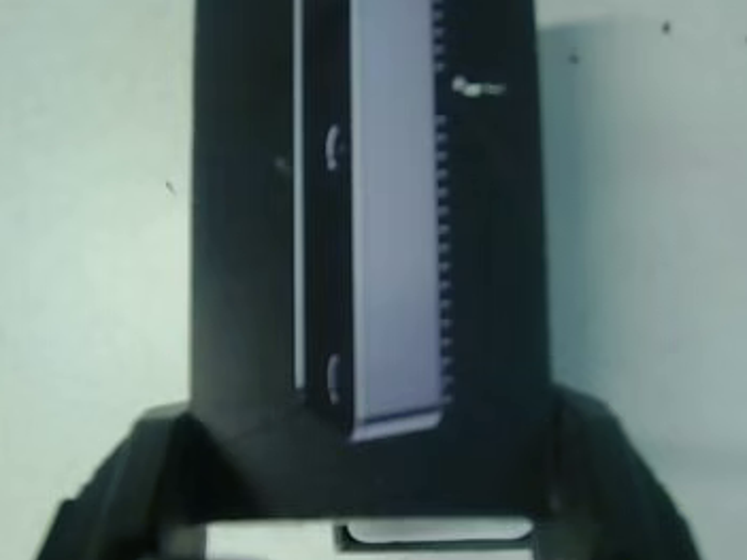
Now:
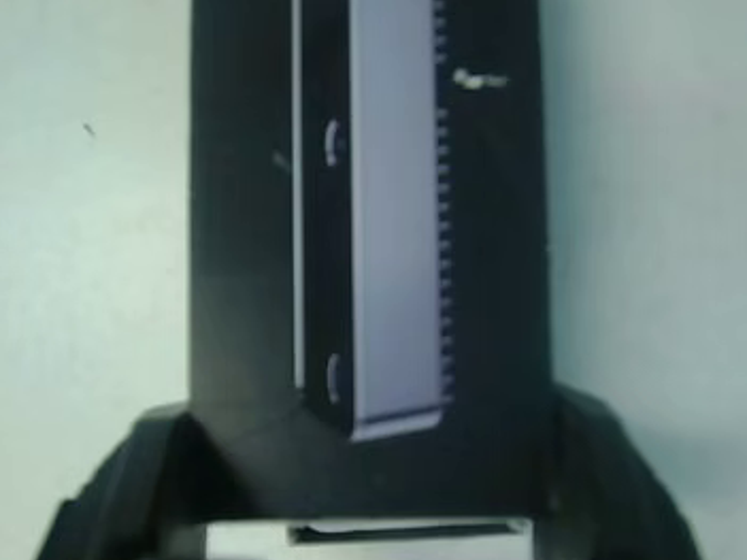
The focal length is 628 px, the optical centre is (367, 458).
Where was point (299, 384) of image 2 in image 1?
moved
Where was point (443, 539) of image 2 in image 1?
[472, 550]
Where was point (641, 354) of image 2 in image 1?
[657, 385]
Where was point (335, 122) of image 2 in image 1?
moved
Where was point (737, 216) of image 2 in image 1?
[746, 262]
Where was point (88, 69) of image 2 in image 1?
[169, 130]
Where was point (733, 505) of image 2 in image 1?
[743, 526]
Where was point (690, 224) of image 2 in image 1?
[703, 269]
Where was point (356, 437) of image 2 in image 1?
moved
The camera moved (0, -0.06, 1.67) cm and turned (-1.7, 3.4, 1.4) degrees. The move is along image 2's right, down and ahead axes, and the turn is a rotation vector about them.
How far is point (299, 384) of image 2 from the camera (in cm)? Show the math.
Match in image 1: it moved, so can't triangulate
Estimated depth ~ 10.2 cm
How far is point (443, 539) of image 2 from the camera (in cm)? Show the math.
Match in image 1: (472, 550)
Lens distortion: small
Corrected for the turn = (472, 550) rotated by (1.7, -3.4, -1.4) degrees = (436, 528)
Parallax in y = 528 - 539 = -11 px
Pixels from centre = 528 - 458 = 70 px
Depth = (focal length * move down - pixels from centre * move ahead) / parallax = (628 * (-0.06) - 70 * 1.67) / (-11) = (-37.68 - 116.9) / (-11) = -154.58 / (-11) = 14.1 cm
